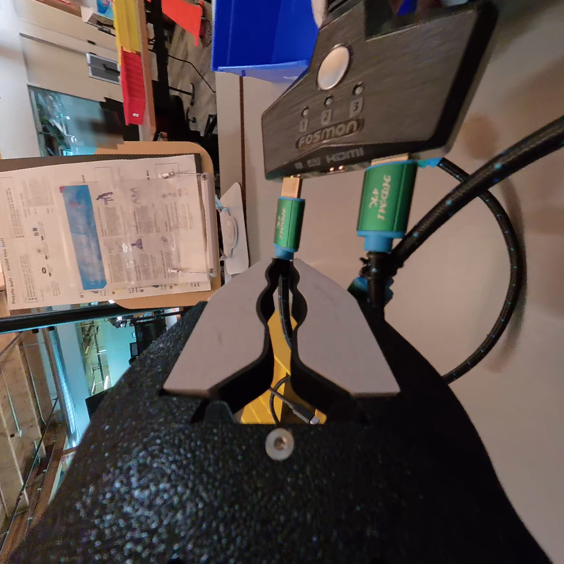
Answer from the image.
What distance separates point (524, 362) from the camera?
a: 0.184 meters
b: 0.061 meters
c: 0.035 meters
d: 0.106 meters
a

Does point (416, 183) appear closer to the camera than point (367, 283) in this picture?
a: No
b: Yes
a

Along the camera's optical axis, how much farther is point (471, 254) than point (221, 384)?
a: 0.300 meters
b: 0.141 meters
b

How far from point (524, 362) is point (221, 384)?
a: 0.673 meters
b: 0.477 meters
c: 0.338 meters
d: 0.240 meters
d

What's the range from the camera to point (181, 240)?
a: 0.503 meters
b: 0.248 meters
a

